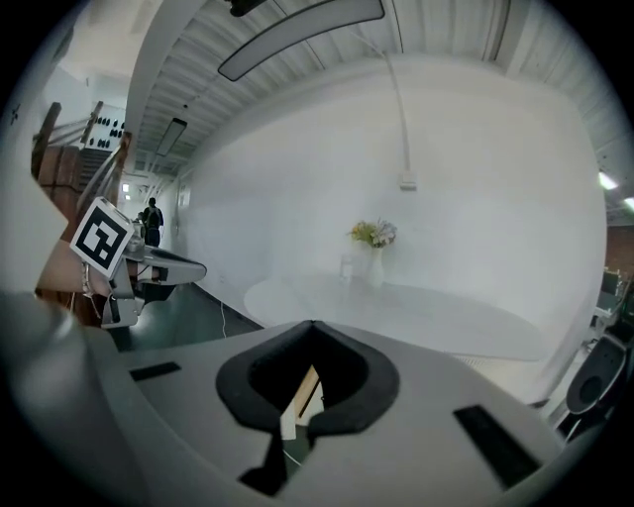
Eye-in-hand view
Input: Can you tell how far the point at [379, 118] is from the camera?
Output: 29.6 inches
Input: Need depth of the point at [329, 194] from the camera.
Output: 37.3 inches
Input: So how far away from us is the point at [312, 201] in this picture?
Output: 39.6 inches
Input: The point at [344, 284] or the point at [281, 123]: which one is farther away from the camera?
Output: the point at [281, 123]
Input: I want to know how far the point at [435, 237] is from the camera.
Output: 26.4 inches
